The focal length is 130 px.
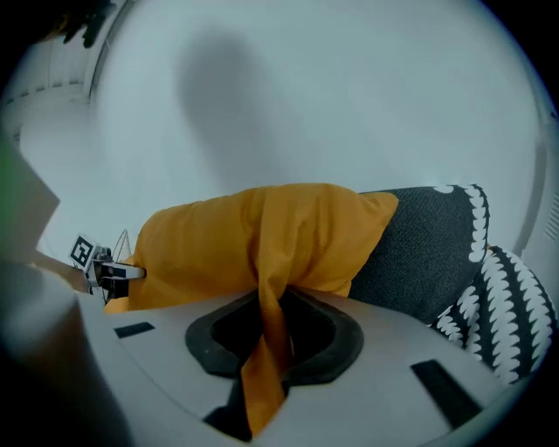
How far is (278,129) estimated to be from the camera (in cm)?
20.7

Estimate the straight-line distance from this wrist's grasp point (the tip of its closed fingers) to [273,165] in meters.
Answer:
0.203

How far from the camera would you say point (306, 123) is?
189 millimetres

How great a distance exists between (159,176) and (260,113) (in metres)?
0.437

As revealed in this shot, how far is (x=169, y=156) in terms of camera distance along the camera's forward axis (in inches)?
12.46

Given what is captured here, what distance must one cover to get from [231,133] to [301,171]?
0.164 meters

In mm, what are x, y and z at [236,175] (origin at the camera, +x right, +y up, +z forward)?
(-91, 94, 275)

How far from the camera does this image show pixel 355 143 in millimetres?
177

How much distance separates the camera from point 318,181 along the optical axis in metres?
0.225

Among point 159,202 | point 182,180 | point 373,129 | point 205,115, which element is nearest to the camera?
point 373,129

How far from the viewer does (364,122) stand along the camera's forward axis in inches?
6.23

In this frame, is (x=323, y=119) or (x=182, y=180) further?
(x=182, y=180)

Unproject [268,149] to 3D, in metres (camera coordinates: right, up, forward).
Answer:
(-0.017, 0.129, 0.229)

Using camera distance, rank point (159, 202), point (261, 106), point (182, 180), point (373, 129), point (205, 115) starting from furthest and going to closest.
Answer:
point (159, 202)
point (182, 180)
point (205, 115)
point (261, 106)
point (373, 129)

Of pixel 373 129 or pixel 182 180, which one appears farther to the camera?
pixel 182 180

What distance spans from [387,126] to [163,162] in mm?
582

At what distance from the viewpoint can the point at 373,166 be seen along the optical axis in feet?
0.597

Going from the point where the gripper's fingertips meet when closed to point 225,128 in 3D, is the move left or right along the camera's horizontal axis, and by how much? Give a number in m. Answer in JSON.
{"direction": "left", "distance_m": 0.102}

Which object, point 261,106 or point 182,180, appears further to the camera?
point 182,180

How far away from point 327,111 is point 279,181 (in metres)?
0.148

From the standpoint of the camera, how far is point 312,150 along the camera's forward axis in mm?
206

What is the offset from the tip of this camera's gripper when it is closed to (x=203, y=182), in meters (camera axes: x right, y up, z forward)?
(-0.187, 0.147, 0.208)

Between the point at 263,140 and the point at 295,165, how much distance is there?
7.7 centimetres

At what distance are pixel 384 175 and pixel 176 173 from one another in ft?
1.693

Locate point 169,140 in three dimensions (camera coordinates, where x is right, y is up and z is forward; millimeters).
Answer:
(-319, 230, 291)

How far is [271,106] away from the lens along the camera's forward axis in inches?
7.55
